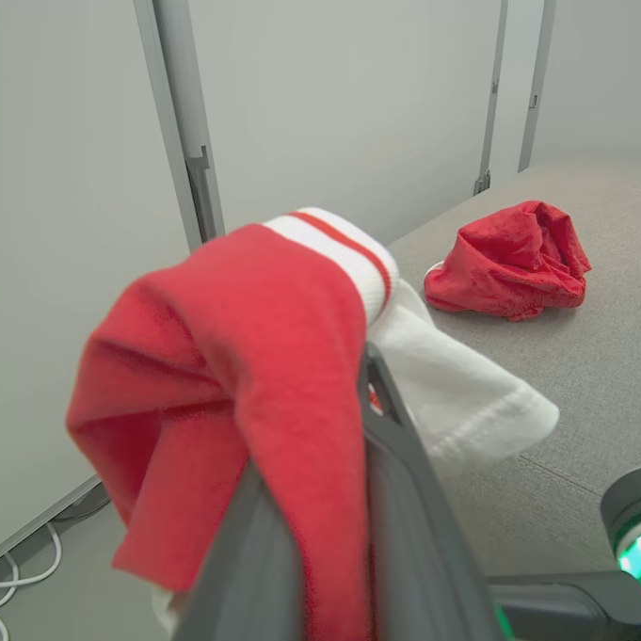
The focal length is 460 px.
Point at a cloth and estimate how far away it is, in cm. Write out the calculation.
Pixel: (514, 266)
Endpoints: (424, 285), (581, 246)
Span in the image = √((581 - 424)² + (285 - 246)²) = 162 px
True span ≈ 16.6 cm
Distance from the camera = focal length · true span / span in the image = 460 · 16.6 / 162 = 47.1 cm
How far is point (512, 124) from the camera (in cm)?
137.5
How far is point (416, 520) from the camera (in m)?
0.062
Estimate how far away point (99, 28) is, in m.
0.519
